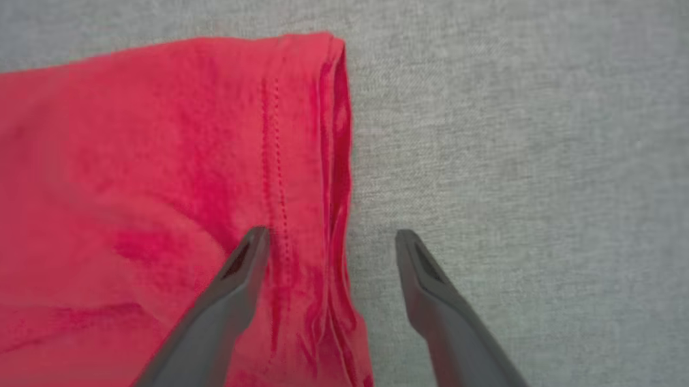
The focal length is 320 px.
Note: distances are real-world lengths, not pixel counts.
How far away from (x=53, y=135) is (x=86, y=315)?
2.74 inches

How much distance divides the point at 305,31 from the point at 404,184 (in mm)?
61

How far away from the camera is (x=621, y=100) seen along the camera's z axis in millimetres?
109

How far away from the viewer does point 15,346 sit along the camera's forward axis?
11.2cm

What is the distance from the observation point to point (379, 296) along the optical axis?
11.2 cm

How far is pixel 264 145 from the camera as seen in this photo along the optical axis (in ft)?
0.332

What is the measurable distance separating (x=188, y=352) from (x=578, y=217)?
4.78 inches

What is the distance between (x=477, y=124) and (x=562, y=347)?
0.271ft

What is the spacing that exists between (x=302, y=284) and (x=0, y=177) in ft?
0.398

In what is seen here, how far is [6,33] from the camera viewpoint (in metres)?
0.108

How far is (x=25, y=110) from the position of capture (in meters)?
0.105

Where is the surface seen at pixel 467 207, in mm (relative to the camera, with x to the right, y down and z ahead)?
(40, 5, 110)

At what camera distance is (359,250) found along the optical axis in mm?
111

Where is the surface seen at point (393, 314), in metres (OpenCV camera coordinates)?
(0.017, 0.042, 0.112)

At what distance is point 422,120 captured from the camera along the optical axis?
10.9cm

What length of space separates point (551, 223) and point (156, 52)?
0.143 meters

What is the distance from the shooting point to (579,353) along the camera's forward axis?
0.372 feet

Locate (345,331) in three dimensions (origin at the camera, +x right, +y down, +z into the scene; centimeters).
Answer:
(0.0, 4.8, 10.8)
